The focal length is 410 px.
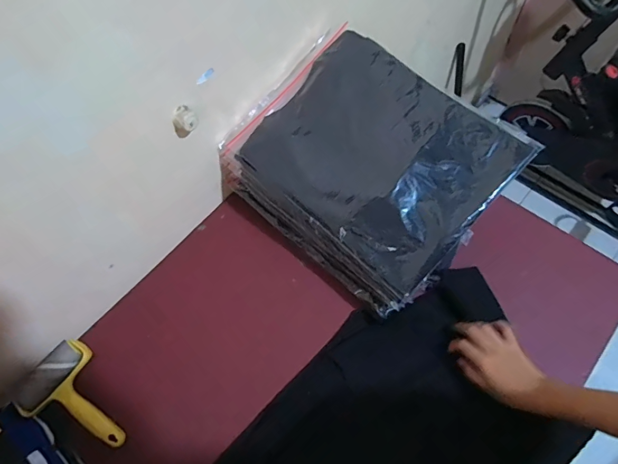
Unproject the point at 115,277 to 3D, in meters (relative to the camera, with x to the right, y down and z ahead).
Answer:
(-0.313, 0.073, 0.666)

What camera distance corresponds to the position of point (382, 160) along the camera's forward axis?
0.608 meters

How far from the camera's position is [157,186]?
0.686 meters

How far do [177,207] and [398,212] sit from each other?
14.69 inches

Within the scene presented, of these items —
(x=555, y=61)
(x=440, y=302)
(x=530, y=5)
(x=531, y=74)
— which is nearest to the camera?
(x=440, y=302)

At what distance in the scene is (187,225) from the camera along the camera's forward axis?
2.379 ft

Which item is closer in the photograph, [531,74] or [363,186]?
[363,186]

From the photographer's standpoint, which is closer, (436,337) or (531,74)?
(436,337)

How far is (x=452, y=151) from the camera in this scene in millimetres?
586

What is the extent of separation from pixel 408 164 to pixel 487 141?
4.55 inches

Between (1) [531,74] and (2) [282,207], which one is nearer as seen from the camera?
(2) [282,207]

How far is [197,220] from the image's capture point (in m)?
0.734

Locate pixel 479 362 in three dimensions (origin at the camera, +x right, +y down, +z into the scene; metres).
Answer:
(0.235, 0.180, 0.566)

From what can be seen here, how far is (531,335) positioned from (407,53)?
756mm

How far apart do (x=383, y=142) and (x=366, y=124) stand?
3.9 centimetres

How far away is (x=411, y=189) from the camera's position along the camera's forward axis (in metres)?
0.585

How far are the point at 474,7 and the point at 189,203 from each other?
3.465 ft

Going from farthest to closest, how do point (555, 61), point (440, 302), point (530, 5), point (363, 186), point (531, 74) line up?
point (531, 74) → point (530, 5) → point (555, 61) → point (440, 302) → point (363, 186)

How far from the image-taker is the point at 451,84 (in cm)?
131.7

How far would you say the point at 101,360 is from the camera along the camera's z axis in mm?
650

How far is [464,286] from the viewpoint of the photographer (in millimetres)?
661

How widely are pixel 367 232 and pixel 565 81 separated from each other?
1176 millimetres

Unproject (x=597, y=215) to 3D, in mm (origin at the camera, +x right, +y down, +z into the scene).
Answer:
(1121, -63, 1595)
